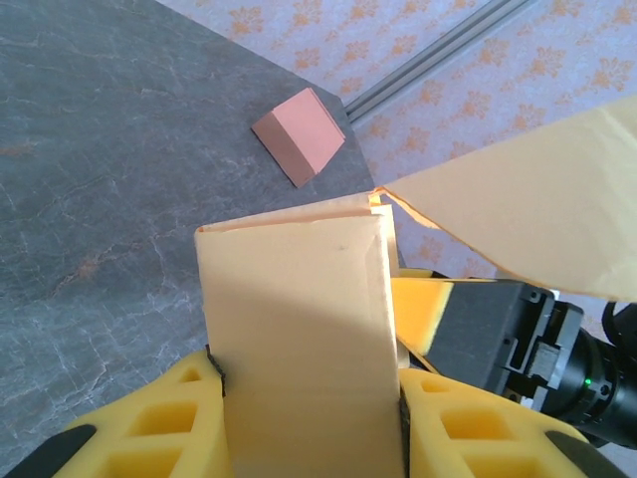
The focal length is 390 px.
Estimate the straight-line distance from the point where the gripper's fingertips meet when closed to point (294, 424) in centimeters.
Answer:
1.4

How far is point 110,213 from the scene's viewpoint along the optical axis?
32.2 centimetres

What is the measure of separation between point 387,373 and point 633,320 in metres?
0.216

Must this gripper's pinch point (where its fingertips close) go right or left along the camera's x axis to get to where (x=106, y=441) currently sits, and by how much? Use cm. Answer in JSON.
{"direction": "left", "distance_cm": 3.3}

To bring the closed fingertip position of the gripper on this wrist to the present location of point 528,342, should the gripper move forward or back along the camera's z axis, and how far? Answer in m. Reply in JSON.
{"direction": "forward", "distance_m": 0.090}

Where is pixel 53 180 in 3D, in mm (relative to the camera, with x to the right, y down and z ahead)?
(-199, -45, 297)

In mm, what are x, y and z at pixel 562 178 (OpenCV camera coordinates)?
(62, -15, 97)

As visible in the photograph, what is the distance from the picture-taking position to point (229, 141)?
47.9cm

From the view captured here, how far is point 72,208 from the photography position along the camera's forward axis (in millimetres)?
299

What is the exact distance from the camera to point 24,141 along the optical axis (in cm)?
29.2

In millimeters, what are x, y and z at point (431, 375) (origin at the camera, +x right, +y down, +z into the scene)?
(25, 29, 82)

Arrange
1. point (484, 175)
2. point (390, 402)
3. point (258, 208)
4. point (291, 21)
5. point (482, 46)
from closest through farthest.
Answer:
point (390, 402)
point (484, 175)
point (258, 208)
point (291, 21)
point (482, 46)

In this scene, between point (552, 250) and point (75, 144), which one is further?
point (75, 144)

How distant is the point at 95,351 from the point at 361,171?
57.6 centimetres

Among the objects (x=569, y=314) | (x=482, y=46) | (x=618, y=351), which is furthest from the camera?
(x=482, y=46)

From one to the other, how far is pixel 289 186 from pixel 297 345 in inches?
18.47

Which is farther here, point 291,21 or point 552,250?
point 291,21

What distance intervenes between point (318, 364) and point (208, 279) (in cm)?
2.9

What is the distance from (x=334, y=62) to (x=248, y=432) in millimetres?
724

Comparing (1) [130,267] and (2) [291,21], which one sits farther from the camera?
(2) [291,21]

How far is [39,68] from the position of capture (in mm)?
325

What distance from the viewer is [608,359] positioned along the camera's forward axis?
222 millimetres

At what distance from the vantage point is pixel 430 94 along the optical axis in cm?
76.9

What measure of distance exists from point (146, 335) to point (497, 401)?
0.948 feet

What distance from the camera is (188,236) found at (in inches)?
14.72

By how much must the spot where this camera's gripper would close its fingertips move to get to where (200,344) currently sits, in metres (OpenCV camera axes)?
(-0.099, 0.055, 0.244)

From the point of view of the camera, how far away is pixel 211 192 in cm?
42.1
